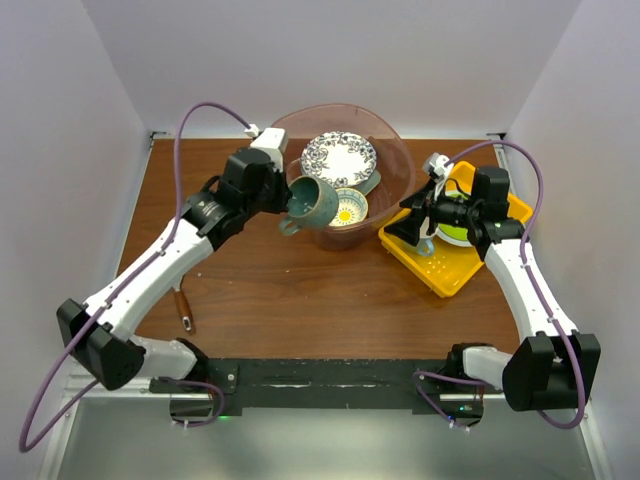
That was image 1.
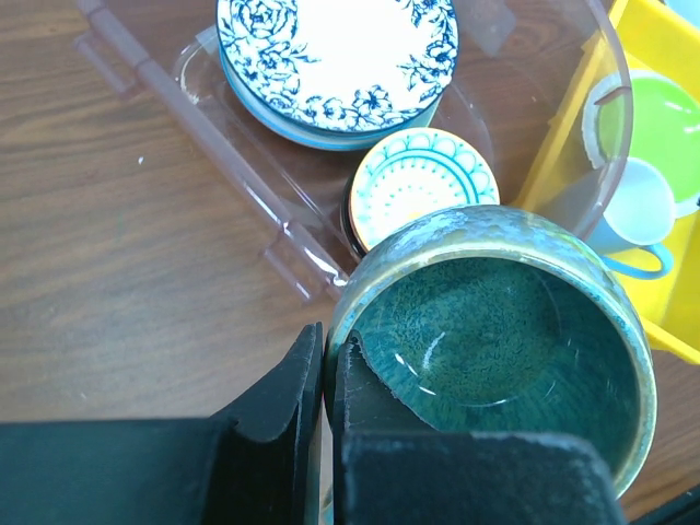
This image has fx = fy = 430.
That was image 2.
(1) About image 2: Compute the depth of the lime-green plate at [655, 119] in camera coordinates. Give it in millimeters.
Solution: The camera is 496 mm from the lime-green plate at [655, 119].
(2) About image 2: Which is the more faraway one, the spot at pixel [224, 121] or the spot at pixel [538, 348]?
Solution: The spot at pixel [224, 121] sits farther back.
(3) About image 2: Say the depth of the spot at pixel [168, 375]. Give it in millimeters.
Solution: I'd say 374 mm.
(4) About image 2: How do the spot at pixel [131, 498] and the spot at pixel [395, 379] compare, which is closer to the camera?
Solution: The spot at pixel [131, 498].
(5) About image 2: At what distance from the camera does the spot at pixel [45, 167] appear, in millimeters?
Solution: I'd estimate 383 mm.
